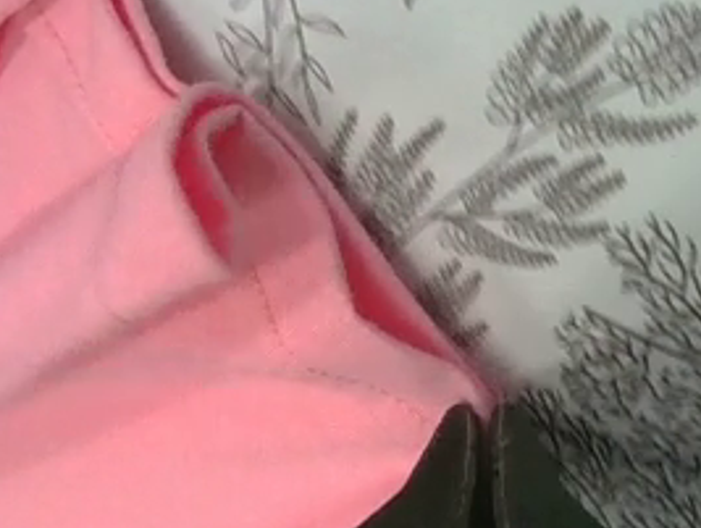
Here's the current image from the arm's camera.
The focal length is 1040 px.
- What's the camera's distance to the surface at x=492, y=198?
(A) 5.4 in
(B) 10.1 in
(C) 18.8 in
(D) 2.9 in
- (A) 5.4 in
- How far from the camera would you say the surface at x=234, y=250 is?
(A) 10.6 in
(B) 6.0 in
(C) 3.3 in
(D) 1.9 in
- (B) 6.0 in
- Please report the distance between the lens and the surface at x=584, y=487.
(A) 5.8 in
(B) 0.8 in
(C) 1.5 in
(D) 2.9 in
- (A) 5.8 in
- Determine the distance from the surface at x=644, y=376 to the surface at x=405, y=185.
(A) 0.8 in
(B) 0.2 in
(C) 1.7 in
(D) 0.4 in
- (C) 1.7 in
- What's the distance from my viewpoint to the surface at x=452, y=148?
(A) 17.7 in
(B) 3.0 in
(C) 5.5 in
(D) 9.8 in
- (C) 5.5 in
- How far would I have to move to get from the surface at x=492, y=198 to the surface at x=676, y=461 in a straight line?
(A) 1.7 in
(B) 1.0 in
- (A) 1.7 in
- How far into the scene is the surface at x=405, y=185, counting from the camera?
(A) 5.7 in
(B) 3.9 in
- (A) 5.7 in
